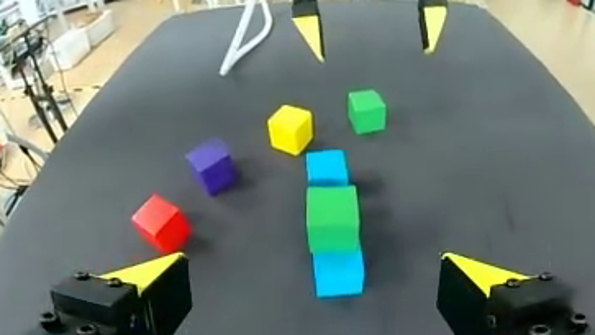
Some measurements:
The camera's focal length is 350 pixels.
To grasp the green cube seen at (333, 207), the gripper must open about 1.2 inches.
The camera sees the green cube seen at (333, 207) at a depth of 7.8 inches.
